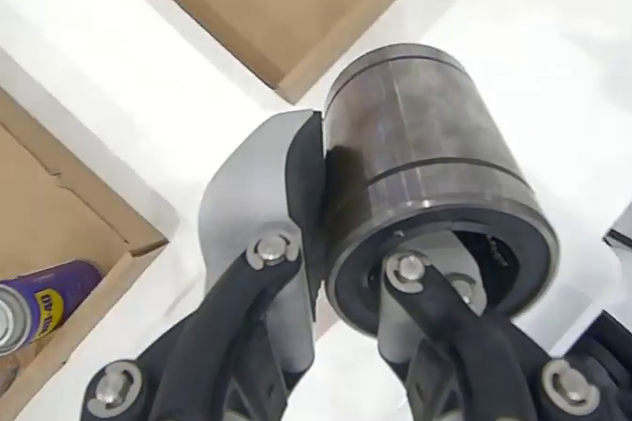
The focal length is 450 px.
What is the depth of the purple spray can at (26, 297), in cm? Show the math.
Real size ~ 4.2 cm
Endpoints: (17, 276), (44, 337)
Size in pixels = sqrt((44 - 17)**2 + (337 - 276)**2) = 67 px
Depth = focal length * real size / size in pixels = 450 * 4.2 / 67 = 28.2 cm
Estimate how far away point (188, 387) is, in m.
0.070
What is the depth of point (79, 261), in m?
0.345
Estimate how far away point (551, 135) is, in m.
0.383
